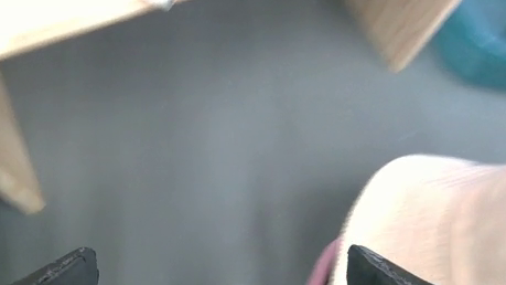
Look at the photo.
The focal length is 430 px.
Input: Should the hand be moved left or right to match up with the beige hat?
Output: right
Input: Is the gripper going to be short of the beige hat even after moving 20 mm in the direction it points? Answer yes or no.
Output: yes
